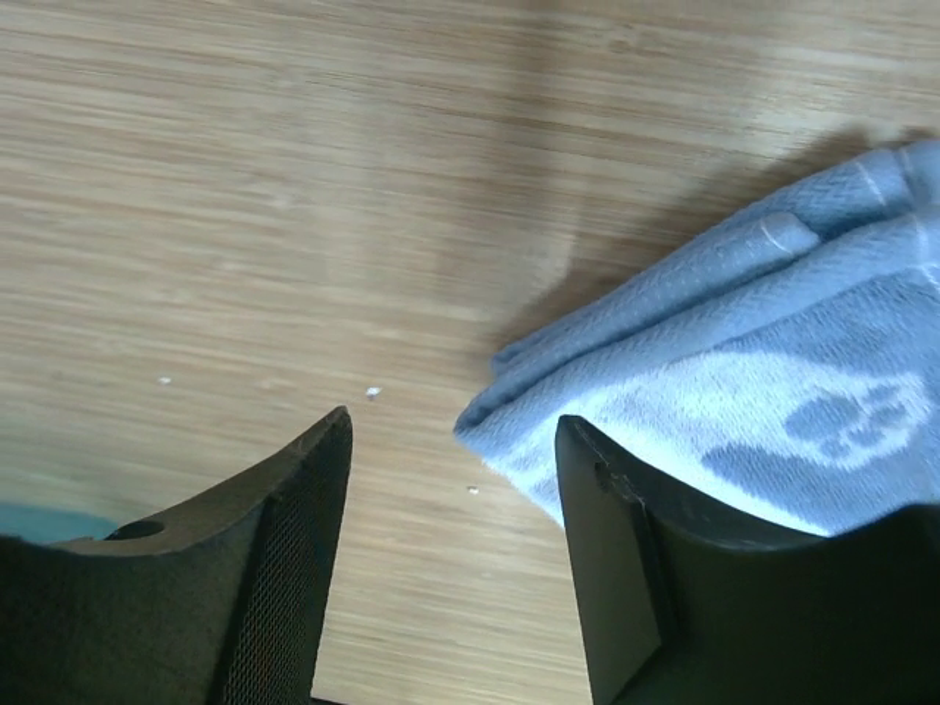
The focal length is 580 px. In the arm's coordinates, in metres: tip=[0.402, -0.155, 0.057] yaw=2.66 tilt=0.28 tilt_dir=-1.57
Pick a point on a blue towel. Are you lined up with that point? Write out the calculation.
Blue towel: at (761, 366)
Spot straight below the gripper: (476, 340)
Error right in the image ≈ 0.079 m
Error up in the image ≈ 0.011 m, after correcting for the viewing angle (in raw pixels, the point is below the landing spot)
Image right, in the arm's axes = (cos(yaw), sin(yaw)) = (cos(2.66), sin(2.66)) = (-0.886, 0.463)
Image up, in the arm's axes = (-sin(yaw), cos(yaw)) = (-0.463, -0.886)
Move = error right × image right + error up × image up = 0.079 × (-0.886, 0.463) + 0.011 × (-0.463, -0.886) = (-0.075, 0.027) m
Goal = tip + move = (0.402, -0.155) + (-0.075, 0.027) = (0.327, -0.128) m
Length of the move = √((-0.075)² + 0.027²) = 0.080 m
Lined up (within 0.02 m)? 0.080 ≥ 0.02, so no
